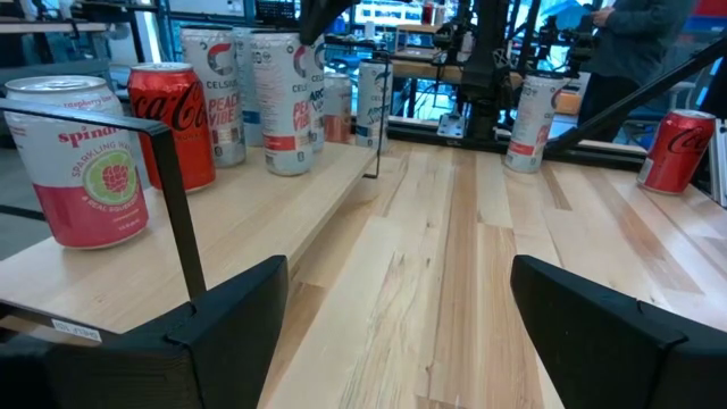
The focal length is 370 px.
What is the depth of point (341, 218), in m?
0.449
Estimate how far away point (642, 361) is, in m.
0.063
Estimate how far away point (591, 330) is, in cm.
7.5
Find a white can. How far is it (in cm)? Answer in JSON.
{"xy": [208, 41], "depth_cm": 38.0}
